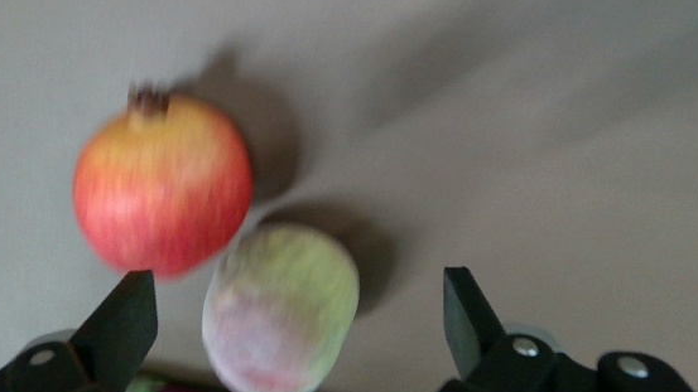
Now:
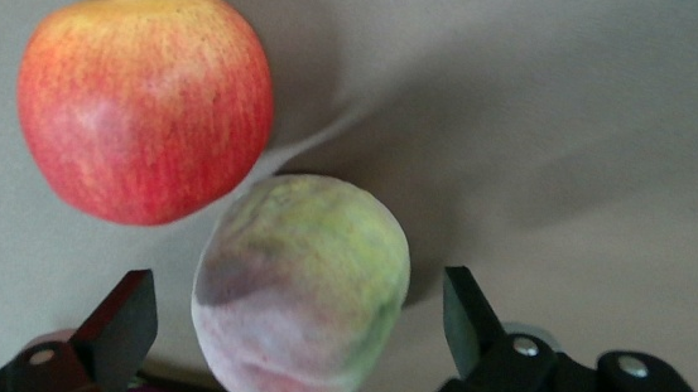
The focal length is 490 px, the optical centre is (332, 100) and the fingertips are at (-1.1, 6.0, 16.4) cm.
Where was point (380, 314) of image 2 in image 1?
[334, 329]
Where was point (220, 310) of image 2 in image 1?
[222, 334]
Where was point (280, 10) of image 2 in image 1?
[254, 108]
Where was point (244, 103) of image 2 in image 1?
[230, 192]
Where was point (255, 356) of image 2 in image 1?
[248, 364]
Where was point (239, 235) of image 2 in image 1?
[232, 280]
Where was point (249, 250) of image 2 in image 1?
[240, 291]
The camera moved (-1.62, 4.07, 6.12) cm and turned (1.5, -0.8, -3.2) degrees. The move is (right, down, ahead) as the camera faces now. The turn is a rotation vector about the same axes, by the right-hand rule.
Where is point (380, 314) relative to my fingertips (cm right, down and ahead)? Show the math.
In image 1: (334, 329)
Lens distortion: small
With the camera's turn undone = (334, 329) rotated by (-1.5, 0.8, 3.2) degrees = (328, 345)
Parallax in x = 328 - 380 = -52 px
Pixels from centre = 328 - 332 = -4 px
Depth = (focal length * move right - pixels from centre * move ahead) / parallax = (490 * (-1.62) - (-4) * 6.12) / (-52) = (-793.8 - (-24.48)) / (-52) = -769.32 / (-52) = 14.8 cm
Right of the camera = (x - centre x) * depth / focal length = (380 - 332) * 14.8 / 490 = 1.4 cm
Down from the camera = (y - centre y) * depth / focal length = (314 - 100) * 14.8 / 490 = 6.5 cm
From the fingertips = (right, down, depth) - fingertips = (1.4, 6.5, 14.8) - (-1.1, 6.0, 16.4) = (2.5, 0.5, -1.6) cm
Between the fingers? maybe
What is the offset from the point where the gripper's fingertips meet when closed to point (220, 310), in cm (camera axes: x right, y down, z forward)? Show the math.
In image 1: (222, 334)
Lens distortion: small
With the camera's turn undone = (222, 334) rotated by (-1.5, 0.8, 3.2) degrees = (214, 343)
Parallax in y = 343 - 310 = 33 px
Pixels from centre = 343 - 100 = 243 px
Depth = (focal length * move down - pixels from centre * move ahead) / parallax = (490 * 4.07 - 243 * 6.12) / 33 = (1994.3 - 1487.16) / 33 = 507.14 / 33 = 15.4 cm
Right of the camera = (x - centre x) * depth / focal length = (220 - 332) * 15.4 / 490 = -3.5 cm
Down from the camera = (y - centre y) * depth / focal length = (310 - 100) * 15.4 / 490 = 6.6 cm
From the fingertips = (right, down, depth) - fingertips = (-3.5, 6.6, 15.4) - (-1.1, 6.0, 16.4) = (-2.4, 0.6, -1.0) cm
Between the fingers? maybe
